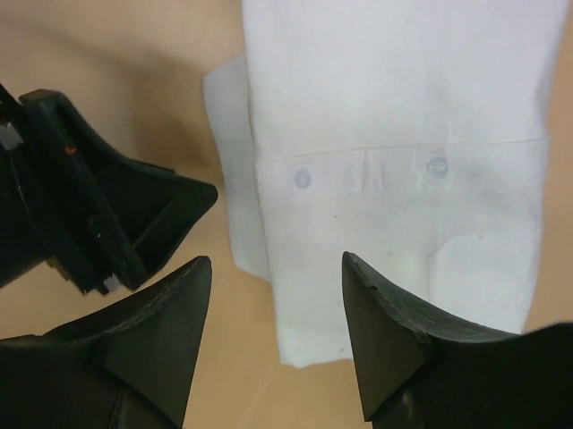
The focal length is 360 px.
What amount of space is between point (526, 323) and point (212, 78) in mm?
321

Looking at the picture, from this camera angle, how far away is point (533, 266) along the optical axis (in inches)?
10.05

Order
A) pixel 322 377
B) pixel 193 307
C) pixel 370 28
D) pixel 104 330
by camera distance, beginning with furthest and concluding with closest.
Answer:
pixel 322 377, pixel 370 28, pixel 193 307, pixel 104 330

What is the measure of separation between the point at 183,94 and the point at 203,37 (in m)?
0.040

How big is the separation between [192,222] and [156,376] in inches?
5.24

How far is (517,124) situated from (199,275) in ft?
0.729

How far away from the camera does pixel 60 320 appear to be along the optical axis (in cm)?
30.5

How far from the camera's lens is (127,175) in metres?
0.165

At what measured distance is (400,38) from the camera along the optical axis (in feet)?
0.688

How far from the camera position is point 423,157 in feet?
0.769

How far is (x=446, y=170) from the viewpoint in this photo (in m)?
0.235

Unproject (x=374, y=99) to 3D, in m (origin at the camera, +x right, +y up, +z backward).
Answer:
(0.055, 0.075, -0.225)

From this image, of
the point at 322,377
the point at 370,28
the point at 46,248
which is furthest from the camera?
the point at 322,377

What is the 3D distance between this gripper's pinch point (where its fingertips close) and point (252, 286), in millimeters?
147

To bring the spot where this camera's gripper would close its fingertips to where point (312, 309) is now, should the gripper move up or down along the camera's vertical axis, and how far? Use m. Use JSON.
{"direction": "down", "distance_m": 0.052}

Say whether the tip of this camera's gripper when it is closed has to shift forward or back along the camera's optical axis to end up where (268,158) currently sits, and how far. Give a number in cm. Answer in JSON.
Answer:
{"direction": "forward", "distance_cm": 8.3}

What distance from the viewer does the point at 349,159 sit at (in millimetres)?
237

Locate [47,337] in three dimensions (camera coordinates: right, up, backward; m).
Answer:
(-0.047, -0.023, -0.068)

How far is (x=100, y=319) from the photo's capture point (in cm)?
8.2

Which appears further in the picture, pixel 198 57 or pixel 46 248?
pixel 198 57

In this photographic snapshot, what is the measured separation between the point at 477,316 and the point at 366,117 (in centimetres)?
17.2

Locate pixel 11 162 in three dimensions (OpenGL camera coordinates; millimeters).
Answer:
(-103, 20, -130)

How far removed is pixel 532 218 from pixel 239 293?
22.6 cm

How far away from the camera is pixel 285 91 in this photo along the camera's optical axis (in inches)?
8.80

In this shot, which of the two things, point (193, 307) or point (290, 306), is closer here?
point (193, 307)

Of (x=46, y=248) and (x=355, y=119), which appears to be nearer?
(x=46, y=248)

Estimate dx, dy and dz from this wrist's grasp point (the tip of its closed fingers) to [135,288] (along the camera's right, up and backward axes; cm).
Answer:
(-7.0, -1.6, -2.4)
